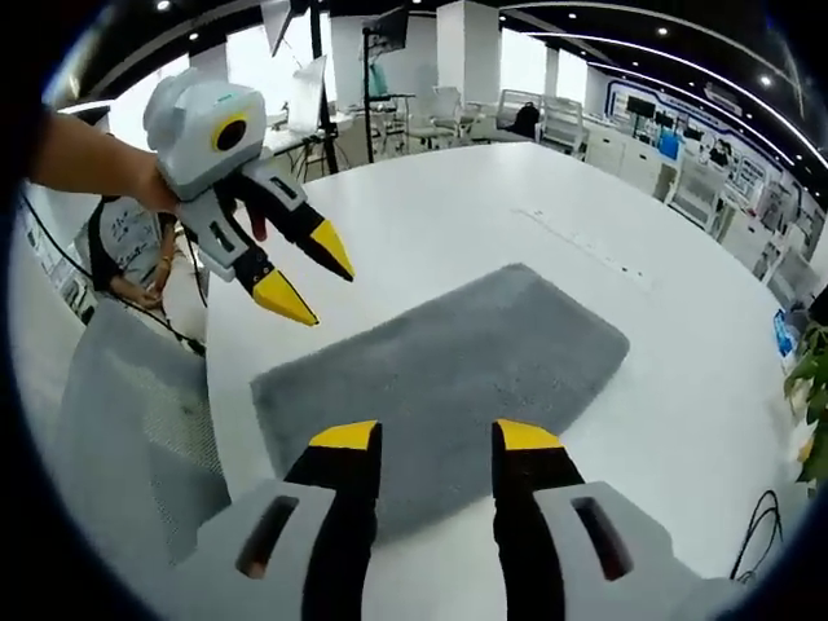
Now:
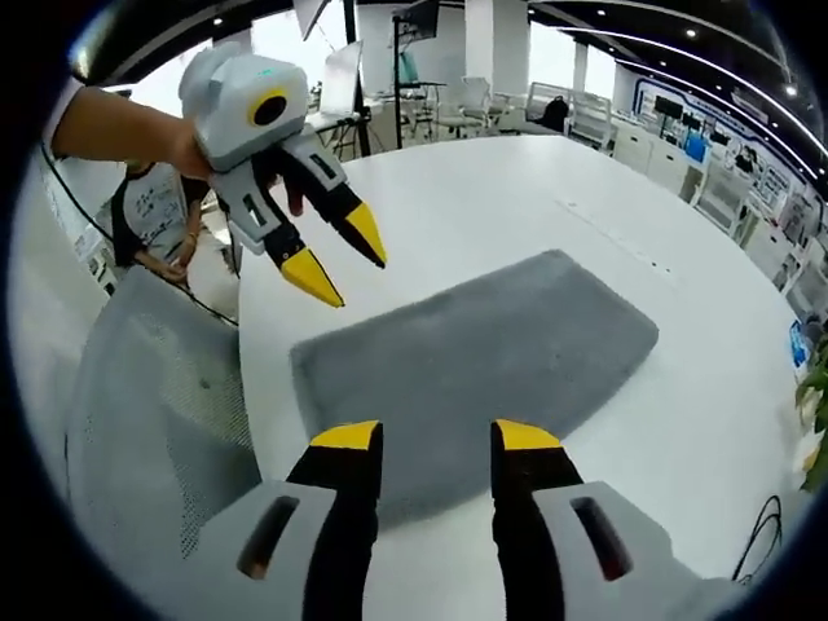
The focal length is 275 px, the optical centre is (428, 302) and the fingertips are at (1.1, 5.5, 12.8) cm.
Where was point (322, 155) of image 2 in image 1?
[283, 178]
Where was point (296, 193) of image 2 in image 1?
[259, 217]
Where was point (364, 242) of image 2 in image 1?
[330, 258]
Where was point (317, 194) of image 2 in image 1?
[280, 216]
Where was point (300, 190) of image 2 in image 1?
[263, 214]
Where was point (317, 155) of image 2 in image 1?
[277, 178]
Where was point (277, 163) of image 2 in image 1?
[238, 189]
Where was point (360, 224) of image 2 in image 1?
[325, 241]
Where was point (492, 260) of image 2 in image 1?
[461, 272]
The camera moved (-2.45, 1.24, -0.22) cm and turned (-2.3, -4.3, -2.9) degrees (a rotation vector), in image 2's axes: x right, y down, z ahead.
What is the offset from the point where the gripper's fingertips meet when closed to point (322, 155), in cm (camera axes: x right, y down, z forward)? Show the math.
Match in image 1: (283, 178)
Lens distortion: too large to triangulate
Estimated depth ≈ 18.2 cm
Right of the camera ≈ -8.3 cm
Down from the camera ≈ -11.6 cm
Offset = (right, down, depth) - fingertips = (-8.3, -11.6, 18.2) - (1.1, 5.5, 12.8) = (-9.4, -17.1, 5.4) cm
Would the fingertips close on that exact spot? no
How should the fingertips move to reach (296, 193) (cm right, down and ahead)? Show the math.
Match in image 1: (259, 217)
Lens distortion: too large to triangulate
Estimated depth ≈ 20.3 cm
Right of the camera ≈ -11.3 cm
Down from the camera ≈ -9.4 cm
Offset = (right, down, depth) - fingertips = (-11.3, -9.4, 20.3) - (1.1, 5.5, 12.8) = (-12.4, -14.9, 7.5) cm
Would the fingertips close on that exact spot? no
